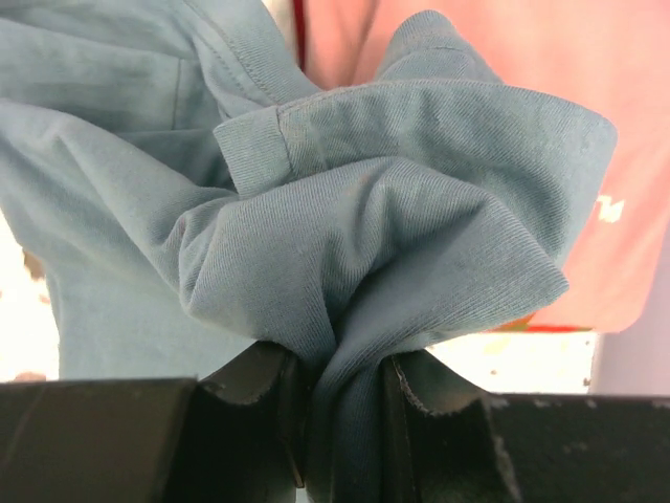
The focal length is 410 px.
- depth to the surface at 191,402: 3.3 cm.
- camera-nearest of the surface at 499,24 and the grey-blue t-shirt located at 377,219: The grey-blue t-shirt located at 377,219.
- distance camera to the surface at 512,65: 20.3 cm.
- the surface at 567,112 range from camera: 9.8 cm.
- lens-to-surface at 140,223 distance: 13.0 cm.
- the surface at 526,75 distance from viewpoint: 20.8 cm.
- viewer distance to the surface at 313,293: 9.9 cm.
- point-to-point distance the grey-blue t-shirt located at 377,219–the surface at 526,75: 16.3 cm.
